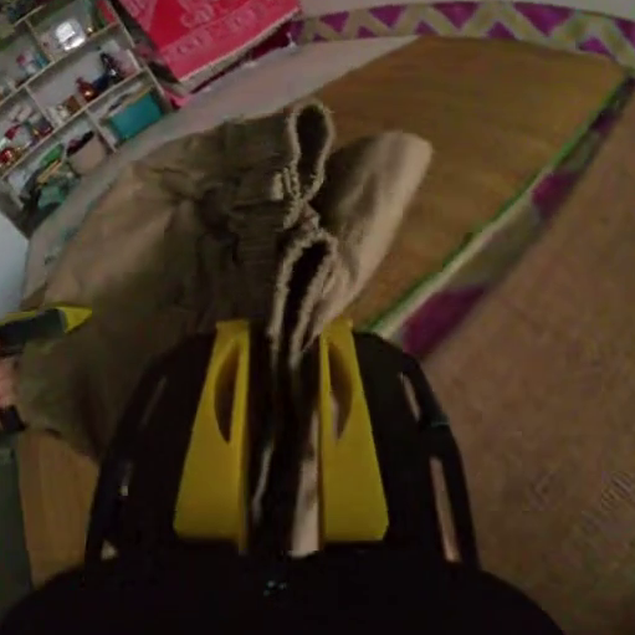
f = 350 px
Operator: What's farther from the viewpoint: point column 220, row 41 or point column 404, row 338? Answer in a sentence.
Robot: I think point column 220, row 41.
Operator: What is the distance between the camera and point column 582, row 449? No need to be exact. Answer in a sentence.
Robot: I'd estimate 0.3 metres.
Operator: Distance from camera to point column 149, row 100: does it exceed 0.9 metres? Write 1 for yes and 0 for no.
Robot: 1
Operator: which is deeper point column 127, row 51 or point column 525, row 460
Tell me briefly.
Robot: Point column 127, row 51, by depth.
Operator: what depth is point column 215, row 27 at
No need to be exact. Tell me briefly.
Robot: Close to 2.0 metres.
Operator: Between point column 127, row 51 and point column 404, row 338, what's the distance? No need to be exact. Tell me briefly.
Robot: Roughly 3.1 metres.
